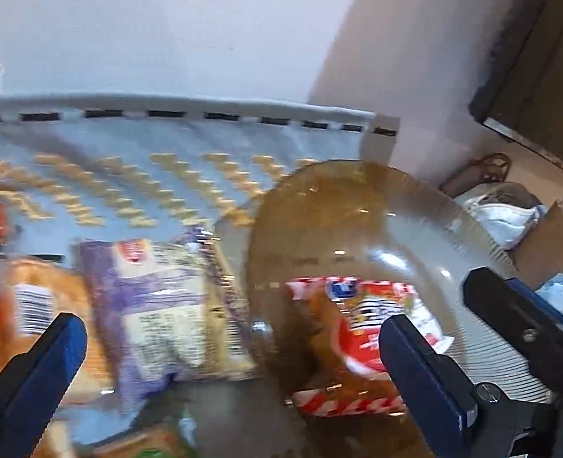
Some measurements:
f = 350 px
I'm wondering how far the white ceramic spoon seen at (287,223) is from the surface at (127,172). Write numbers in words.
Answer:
no white ceramic spoon in this image
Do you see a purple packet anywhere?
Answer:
yes
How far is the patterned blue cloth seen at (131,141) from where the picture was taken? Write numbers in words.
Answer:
twenty-one centimetres
